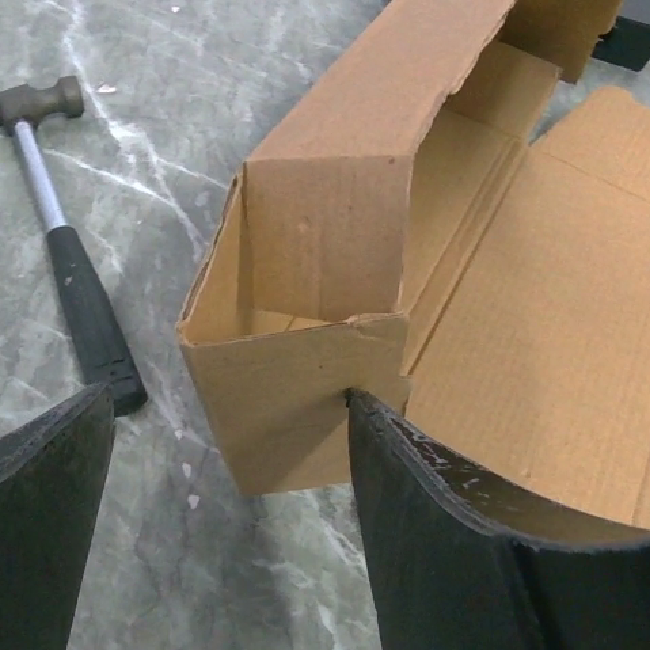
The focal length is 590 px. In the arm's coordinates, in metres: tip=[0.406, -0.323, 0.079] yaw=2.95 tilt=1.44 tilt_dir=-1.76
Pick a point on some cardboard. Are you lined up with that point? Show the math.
Cardboard: at (489, 277)
Spot straight below the gripper: (229, 398)
Error right in the picture ≈ 0.109 m
Error up in the picture ≈ 0.088 m
Picture right, in the arm's axes = (cos(yaw), sin(yaw)) = (cos(2.95), sin(2.95)) = (-0.982, 0.190)
Picture up, in the arm's axes = (-sin(yaw), cos(yaw)) = (-0.190, -0.982)
Move = error right · picture right + error up · picture up = 0.109 · (-0.982, 0.190) + 0.088 · (-0.190, -0.982) = (-0.124, -0.066) m
Target = tip + move = (0.406, -0.323) + (-0.124, -0.066) = (0.282, -0.389) m
Length of the move = √((-0.124)² + (-0.066)²) = 0.140 m
Lined up (within 0.02 m)? 0.140 ≥ 0.02, so no
